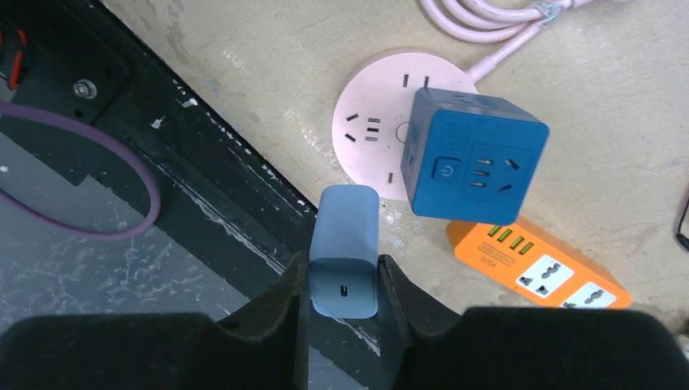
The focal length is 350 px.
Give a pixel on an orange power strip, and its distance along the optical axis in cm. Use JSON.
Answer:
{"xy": [544, 271], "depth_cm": 28.0}

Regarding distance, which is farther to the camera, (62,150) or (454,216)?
(62,150)

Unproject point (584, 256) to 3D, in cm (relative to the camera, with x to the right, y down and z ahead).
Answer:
(20.2, 4.9, 30.2)

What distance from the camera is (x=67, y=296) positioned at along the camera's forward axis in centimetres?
33.7

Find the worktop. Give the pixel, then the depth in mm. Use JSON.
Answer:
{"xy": [267, 73], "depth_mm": 246}

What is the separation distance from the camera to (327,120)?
0.26m

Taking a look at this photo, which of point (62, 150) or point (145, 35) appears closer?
point (145, 35)

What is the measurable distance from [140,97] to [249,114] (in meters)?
0.08

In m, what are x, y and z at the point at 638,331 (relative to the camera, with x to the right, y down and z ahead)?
(0.027, 0.013, 0.033)

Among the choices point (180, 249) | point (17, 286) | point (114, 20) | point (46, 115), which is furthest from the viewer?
point (17, 286)

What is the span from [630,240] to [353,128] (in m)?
0.26

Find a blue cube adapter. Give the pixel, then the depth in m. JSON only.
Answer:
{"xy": [471, 166], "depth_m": 0.180}

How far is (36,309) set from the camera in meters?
0.35

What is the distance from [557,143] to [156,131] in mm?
302

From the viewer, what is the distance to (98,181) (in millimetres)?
279

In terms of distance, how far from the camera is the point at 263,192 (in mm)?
286

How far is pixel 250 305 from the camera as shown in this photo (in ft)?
0.29

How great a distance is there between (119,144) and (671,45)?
15.27 inches

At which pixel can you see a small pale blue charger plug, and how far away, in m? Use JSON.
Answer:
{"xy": [344, 244], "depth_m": 0.134}

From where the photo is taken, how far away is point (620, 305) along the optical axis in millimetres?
294

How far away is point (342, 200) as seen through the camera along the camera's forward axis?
6.14 inches
